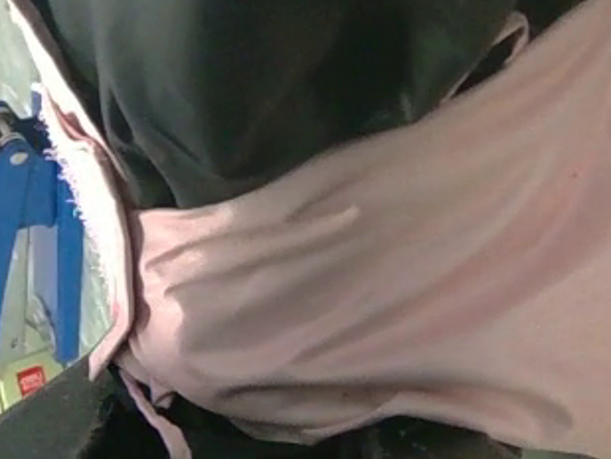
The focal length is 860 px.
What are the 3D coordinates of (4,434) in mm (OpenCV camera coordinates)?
(-28, 19, 81)

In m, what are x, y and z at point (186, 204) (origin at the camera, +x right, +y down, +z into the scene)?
(-0.011, -0.002, 0.082)

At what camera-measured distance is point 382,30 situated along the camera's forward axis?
70 millimetres

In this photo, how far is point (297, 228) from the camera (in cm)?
7.9

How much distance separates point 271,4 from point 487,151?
2.6cm

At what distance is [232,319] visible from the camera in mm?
84

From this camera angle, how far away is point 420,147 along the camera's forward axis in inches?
3.06

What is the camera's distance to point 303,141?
0.076 metres

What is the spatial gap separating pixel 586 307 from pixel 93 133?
0.182 ft

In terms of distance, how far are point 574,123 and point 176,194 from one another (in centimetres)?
4.0

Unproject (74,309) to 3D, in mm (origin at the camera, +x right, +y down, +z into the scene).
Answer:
(-98, 34, 364)

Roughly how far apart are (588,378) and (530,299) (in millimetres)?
14

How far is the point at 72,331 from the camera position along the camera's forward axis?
375 mm

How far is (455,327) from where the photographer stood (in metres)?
0.087

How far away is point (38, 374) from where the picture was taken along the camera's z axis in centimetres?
40.3

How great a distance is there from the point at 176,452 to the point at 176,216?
0.87 inches

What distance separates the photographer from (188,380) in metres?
0.094

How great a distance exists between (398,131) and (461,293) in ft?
0.064
